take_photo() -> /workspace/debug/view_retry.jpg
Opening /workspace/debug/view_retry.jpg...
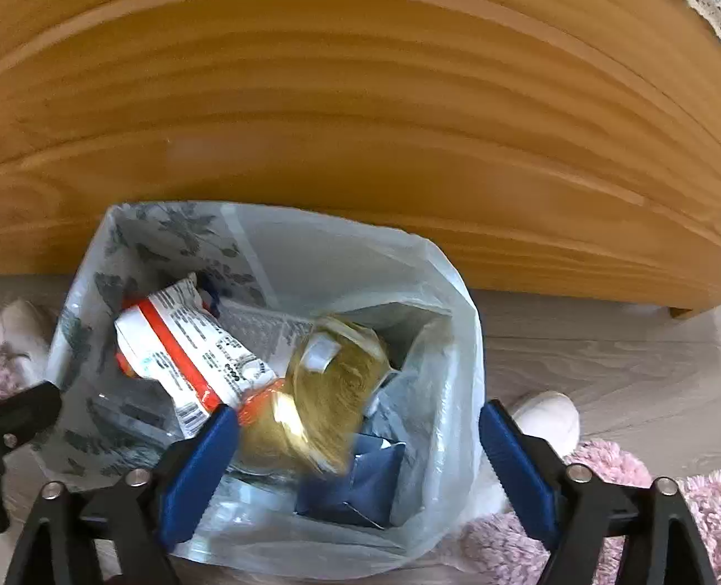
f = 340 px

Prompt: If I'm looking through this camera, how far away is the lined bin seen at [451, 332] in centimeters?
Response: 19.5 centimeters.

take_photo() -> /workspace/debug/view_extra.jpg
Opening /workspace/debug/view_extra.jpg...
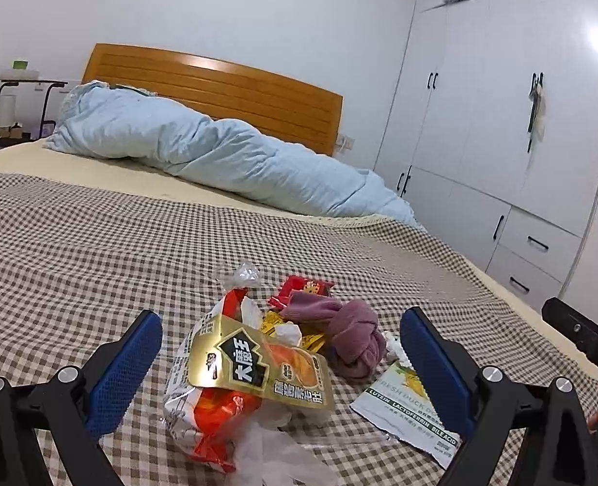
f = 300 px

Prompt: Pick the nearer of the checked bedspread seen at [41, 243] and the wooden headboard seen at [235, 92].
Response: The checked bedspread.

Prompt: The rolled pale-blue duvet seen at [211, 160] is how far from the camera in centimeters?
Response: 86.0 centimeters.

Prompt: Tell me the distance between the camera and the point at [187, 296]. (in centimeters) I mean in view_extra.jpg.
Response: 36.4 centimeters.

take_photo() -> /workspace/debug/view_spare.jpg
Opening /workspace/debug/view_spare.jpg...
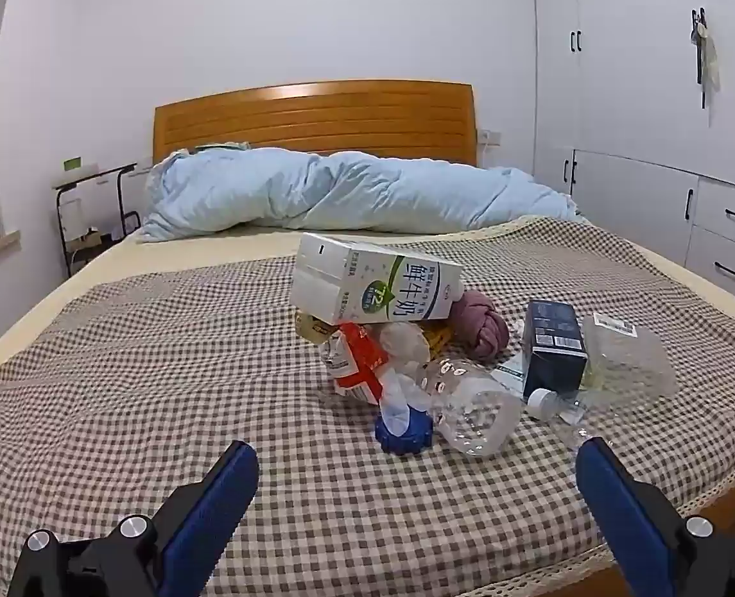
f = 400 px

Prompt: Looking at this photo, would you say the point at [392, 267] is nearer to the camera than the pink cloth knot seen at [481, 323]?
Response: Yes.

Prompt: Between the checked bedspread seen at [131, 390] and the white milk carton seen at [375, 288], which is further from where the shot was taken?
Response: The checked bedspread.

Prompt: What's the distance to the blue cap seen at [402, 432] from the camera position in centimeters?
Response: 32.9 centimeters.

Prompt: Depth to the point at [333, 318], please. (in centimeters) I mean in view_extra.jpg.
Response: 32.2 centimeters.

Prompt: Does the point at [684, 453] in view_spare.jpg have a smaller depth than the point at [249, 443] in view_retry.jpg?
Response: No.

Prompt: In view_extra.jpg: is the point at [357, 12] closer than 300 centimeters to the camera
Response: Yes.

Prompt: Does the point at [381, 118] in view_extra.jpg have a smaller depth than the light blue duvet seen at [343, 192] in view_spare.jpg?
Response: No.

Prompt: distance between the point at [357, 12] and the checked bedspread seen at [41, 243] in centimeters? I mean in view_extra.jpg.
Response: 241.7 centimeters.

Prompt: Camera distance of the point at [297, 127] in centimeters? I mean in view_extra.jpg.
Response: 190.8 centimeters.

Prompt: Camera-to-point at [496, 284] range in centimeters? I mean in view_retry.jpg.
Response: 34.2 centimeters.

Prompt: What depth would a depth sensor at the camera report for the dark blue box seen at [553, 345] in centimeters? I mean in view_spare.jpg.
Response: 37.5 centimeters.

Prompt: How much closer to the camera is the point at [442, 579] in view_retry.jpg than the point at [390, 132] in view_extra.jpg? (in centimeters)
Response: 185.9 centimeters.

